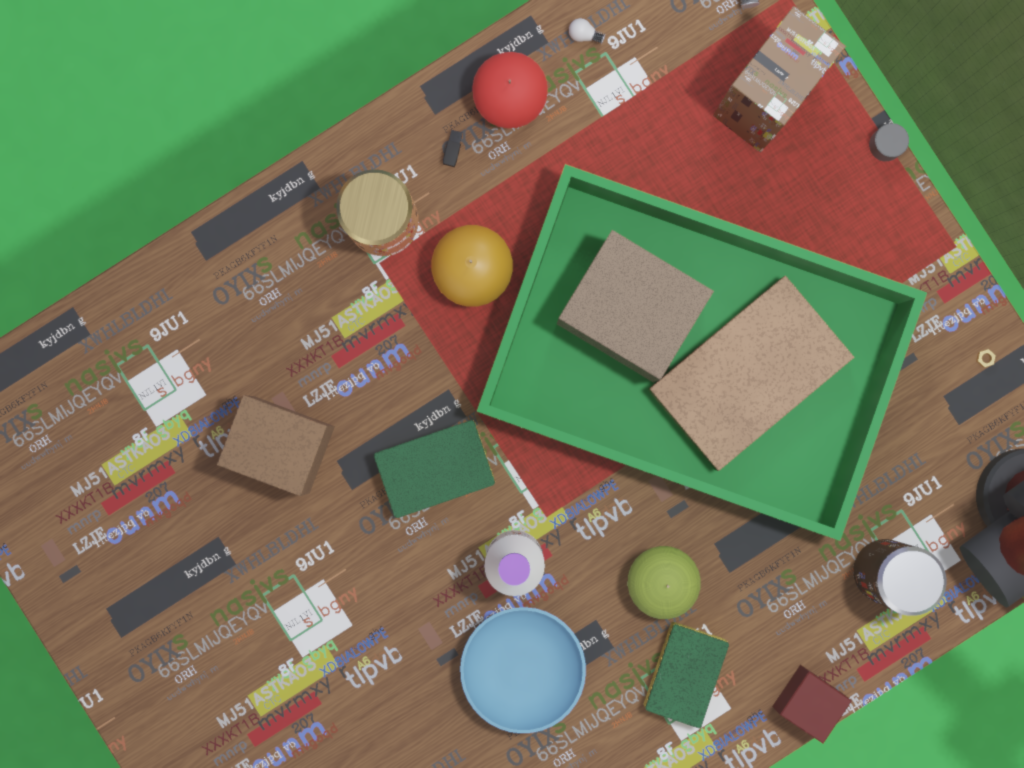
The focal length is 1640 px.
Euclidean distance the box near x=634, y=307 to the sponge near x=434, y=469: 26 cm
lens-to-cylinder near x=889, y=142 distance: 167 cm
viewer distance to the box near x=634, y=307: 161 cm
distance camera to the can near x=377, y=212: 159 cm
